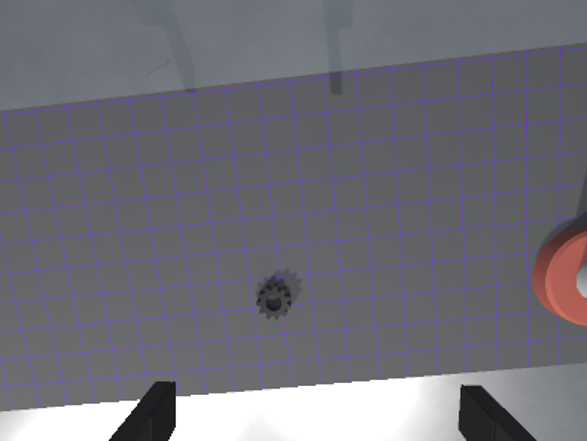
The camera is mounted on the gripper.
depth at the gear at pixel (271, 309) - 31.3 cm
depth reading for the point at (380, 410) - 32.7 cm
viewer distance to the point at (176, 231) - 31.8 cm
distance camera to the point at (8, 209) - 32.2 cm
